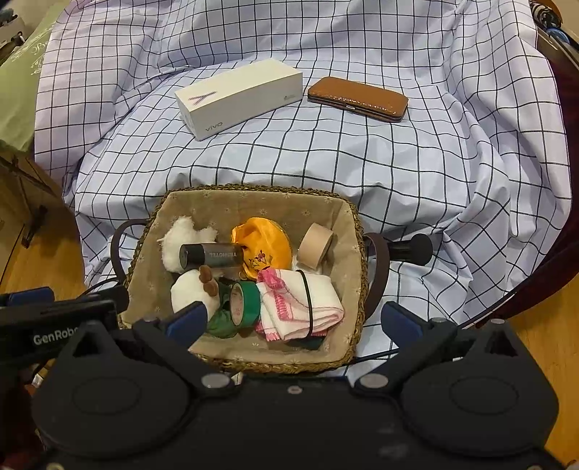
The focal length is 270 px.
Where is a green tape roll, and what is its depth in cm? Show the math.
Location: (244, 299)
Edges: (243, 280), (246, 327)
Size in pixels = √((246 - 243)² + (327 - 280)²) = 47 px
True size ≈ 4.7 cm
Depth = focal length × true size / size in pixels = 270 × 4.7 / 47 = 27.0 cm
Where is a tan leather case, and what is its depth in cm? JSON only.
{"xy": [360, 98], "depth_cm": 35.6}
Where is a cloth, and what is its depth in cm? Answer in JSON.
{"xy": [284, 315], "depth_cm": 23.2}
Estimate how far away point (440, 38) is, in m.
0.365
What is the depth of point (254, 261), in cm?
28.4
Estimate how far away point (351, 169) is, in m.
0.300
